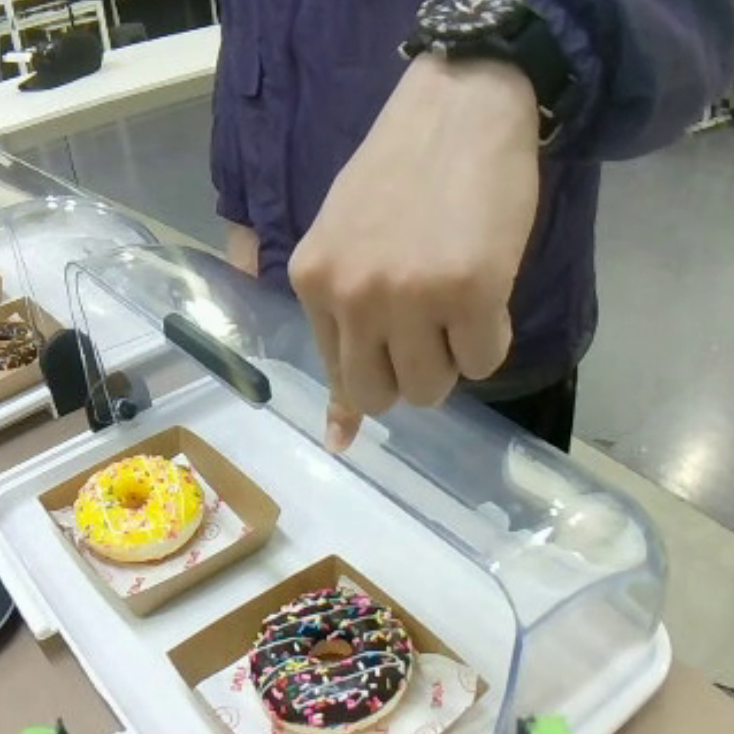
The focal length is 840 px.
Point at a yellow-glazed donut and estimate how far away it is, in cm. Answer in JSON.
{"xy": [139, 509], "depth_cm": 57.5}
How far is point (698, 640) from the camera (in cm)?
131.4
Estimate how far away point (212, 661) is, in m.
0.488
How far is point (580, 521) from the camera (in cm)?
32.7
